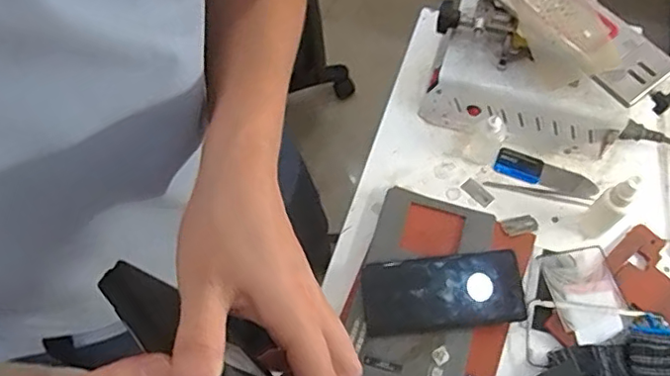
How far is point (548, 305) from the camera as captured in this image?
580 mm

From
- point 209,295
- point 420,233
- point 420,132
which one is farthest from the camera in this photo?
point 420,132

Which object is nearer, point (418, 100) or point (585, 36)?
point (585, 36)

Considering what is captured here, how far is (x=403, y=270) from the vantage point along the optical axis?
0.612 metres

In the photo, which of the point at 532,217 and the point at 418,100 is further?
the point at 418,100

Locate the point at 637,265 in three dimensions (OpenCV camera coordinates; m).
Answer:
(0.329, 0.084, 0.599)

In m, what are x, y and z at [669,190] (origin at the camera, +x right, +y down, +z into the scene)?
(0.385, 0.003, 0.633)

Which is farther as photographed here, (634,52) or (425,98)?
(425,98)

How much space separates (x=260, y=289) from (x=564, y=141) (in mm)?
496

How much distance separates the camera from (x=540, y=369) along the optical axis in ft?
1.823

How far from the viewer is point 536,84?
0.609 metres

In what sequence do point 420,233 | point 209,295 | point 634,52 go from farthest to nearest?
point 420,233 → point 634,52 → point 209,295

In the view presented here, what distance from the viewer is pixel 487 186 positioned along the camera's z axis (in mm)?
656

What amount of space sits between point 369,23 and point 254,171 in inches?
59.79

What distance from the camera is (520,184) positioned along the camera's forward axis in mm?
659

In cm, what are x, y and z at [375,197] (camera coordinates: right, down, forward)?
(4.8, 1.1, 66.0)

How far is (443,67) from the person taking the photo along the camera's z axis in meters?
0.625

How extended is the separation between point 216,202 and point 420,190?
41.4 cm

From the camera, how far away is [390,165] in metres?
0.673

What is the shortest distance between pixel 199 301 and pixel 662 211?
1.861ft

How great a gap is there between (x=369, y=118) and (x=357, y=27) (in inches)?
11.61

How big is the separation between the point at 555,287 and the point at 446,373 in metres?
0.147

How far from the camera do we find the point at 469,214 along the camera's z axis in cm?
63.3
